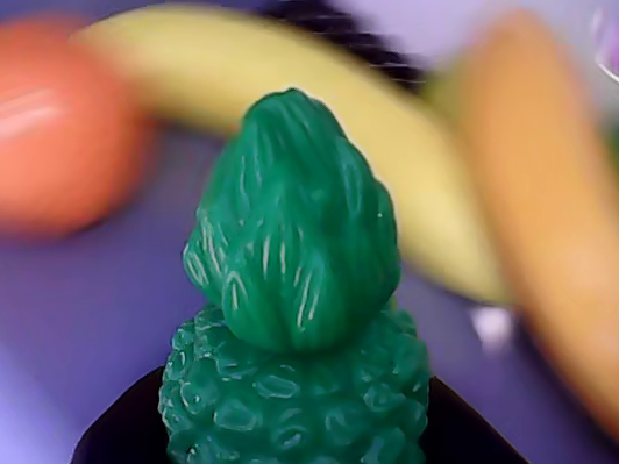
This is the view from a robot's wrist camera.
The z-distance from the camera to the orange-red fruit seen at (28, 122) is one hundred forty-eight millimetres.
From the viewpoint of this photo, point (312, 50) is one hundred ninety-four millimetres away.
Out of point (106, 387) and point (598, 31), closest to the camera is point (106, 387).
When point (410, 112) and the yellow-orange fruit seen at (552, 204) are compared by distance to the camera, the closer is the yellow-orange fruit seen at (552, 204).
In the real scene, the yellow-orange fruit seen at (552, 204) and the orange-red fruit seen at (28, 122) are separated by one hundred nine millimetres, point to point.
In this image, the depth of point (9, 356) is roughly one hundred fifty-one millimetres.
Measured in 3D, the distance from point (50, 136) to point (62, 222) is twenty-one millimetres.
